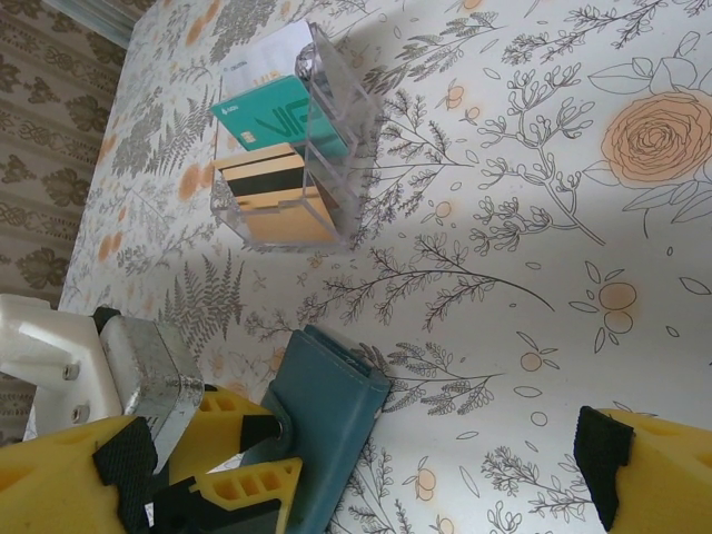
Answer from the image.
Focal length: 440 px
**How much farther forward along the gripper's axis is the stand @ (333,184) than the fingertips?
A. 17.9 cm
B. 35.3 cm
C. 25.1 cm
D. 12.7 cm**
A. 17.9 cm

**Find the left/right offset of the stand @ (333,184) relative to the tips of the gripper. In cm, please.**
1.5 cm left

